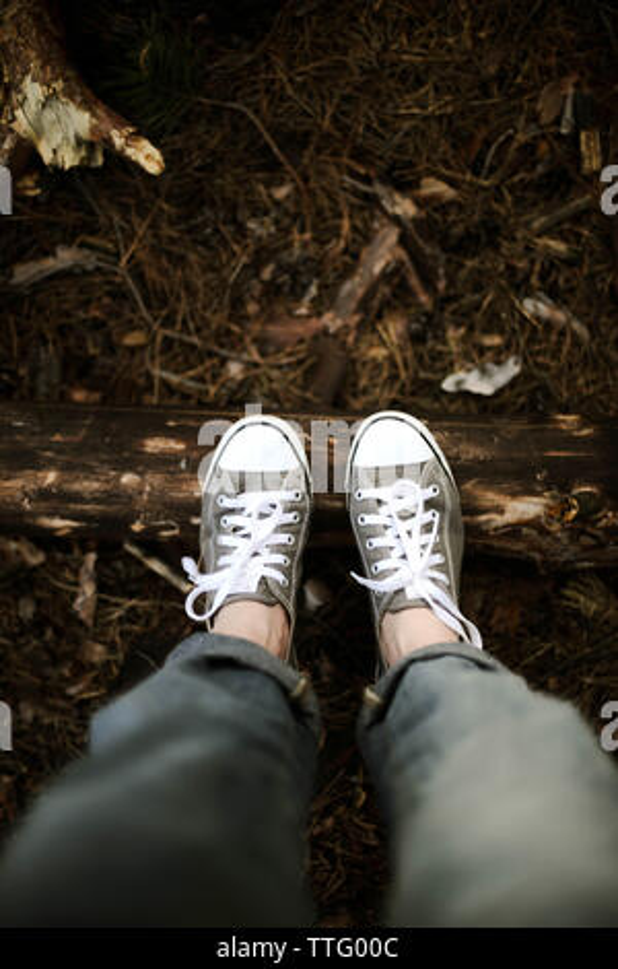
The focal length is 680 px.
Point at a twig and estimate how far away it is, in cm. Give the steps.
Pixel: (157, 567)
Opposite edges: (124, 543), (190, 588)
Size in pixels = √((190 − 124)² + (588 − 543)²) = 80 px
Actual size ≈ 7.6 cm
Depth = focal length × actual size / size in pixels = 680 × 7.6 / 80 = 64.6 cm
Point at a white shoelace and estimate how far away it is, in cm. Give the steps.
Pixel: (413, 553)
Opposite edges: (382, 489), (478, 648)
Size in pixels = √((478 − 382)² + (648 − 489)²) = 186 px
Actual size ≈ 16.6 cm
Depth = focal length × actual size / size in pixels = 680 × 16.6 / 186 = 60.7 cm
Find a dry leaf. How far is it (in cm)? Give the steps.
Pixel: (54, 264)
Opposite edges: (11, 277), (95, 254)
Size in pixels = √((95 − 11)² + (277 − 254)²) = 87 px
Actual size ≈ 8.8 cm
Depth = focal length × actual size / size in pixels = 680 × 8.8 / 87 = 68.8 cm
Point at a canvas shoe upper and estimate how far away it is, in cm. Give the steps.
Pixel: (406, 520)
Opposite edges: (380, 413), (462, 640)
Size in pixels = √((462 − 380)² + (640 − 413)²) = 241 px
Actual size ≈ 21.6 cm
Depth = focal length × actual size / size in pixels = 680 × 21.6 / 241 = 60.9 cm
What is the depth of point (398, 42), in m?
0.677
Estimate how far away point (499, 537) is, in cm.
58.7
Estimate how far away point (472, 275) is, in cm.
69.1
